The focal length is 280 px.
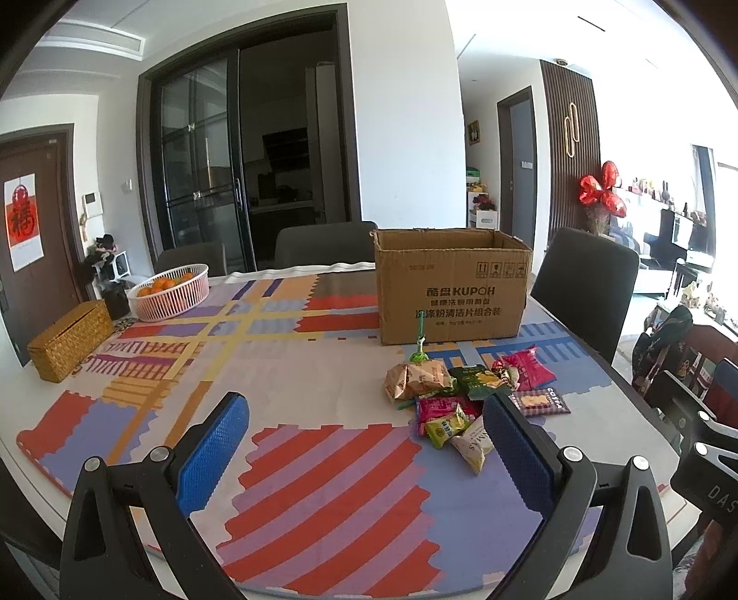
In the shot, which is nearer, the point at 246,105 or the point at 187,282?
the point at 187,282

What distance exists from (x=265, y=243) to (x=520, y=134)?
135.05 inches

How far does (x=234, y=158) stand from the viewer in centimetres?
144.0

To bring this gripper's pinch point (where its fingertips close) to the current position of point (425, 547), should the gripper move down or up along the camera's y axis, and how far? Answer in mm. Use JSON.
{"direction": "down", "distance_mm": 149}

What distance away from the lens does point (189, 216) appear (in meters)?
1.628

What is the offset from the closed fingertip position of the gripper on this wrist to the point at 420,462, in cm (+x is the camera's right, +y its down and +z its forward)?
(5.4, 10.9, 11.4)

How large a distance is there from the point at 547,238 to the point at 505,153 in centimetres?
147.7

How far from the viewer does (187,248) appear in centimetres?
90.9

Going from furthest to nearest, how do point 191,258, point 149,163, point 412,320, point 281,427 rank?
point 149,163, point 191,258, point 412,320, point 281,427

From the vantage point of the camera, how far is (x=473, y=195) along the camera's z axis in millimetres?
3545

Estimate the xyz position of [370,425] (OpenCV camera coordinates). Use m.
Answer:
(0.005, 0.122, 0.294)

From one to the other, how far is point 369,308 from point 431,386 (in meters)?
0.281

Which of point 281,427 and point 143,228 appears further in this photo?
point 143,228

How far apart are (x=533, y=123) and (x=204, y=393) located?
10.521 ft

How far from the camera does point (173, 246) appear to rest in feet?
5.548

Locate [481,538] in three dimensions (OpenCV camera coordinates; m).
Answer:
(0.094, 0.182, 0.162)

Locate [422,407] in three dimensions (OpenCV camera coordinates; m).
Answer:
(0.062, 0.102, 0.295)

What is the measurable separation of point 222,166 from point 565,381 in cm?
196.5

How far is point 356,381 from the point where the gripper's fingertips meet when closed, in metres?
0.240

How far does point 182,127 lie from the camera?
1.320 meters

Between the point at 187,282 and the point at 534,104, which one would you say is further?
the point at 534,104

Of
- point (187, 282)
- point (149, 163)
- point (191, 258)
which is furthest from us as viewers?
point (149, 163)

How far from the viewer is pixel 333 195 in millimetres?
1611

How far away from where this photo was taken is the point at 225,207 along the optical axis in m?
1.603

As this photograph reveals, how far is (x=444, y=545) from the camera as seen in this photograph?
0.163 m

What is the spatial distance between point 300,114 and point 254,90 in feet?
1.354

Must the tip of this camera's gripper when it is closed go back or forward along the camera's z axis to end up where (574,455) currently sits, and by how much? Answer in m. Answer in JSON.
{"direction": "back", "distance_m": 0.072}
